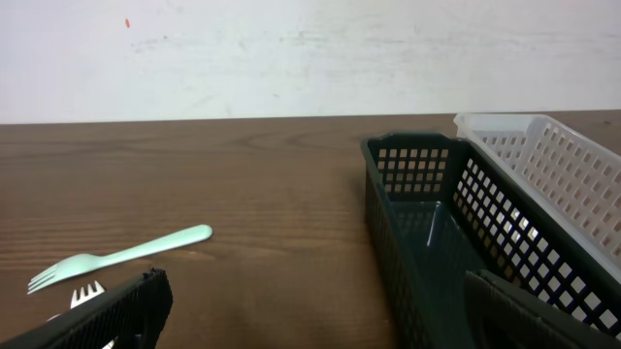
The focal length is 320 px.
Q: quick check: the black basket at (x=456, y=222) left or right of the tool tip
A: right
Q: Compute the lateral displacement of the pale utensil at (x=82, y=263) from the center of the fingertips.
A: left by 21.5 cm
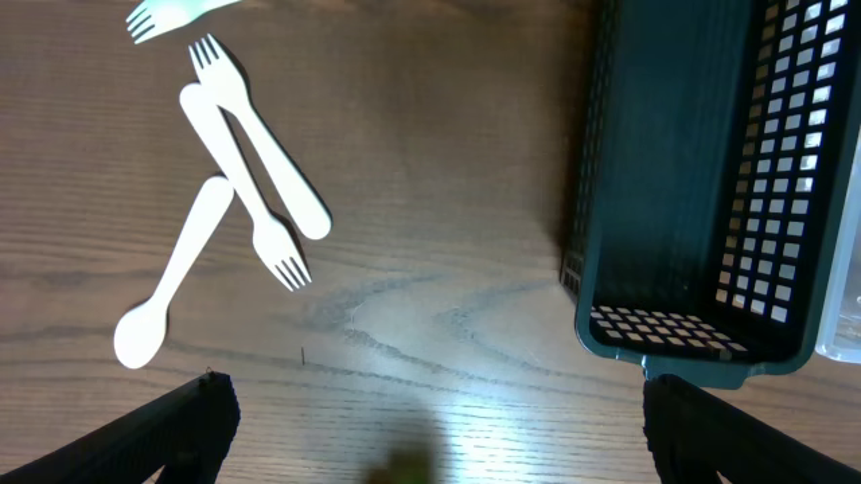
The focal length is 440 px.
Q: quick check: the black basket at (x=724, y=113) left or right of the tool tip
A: right
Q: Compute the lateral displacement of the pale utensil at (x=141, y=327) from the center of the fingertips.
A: left by 21.7 cm
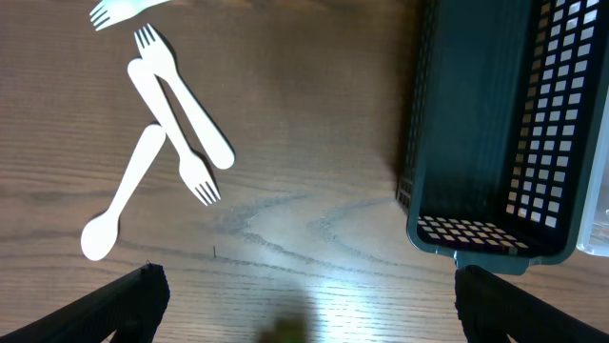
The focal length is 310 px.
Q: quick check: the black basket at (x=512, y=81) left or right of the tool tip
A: right
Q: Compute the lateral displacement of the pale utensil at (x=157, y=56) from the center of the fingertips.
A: left by 14.8 cm
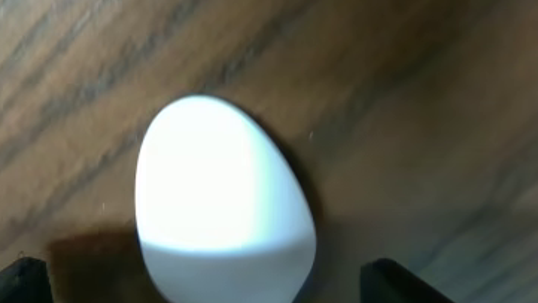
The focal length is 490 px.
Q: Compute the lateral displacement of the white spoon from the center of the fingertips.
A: right by 0.6 cm
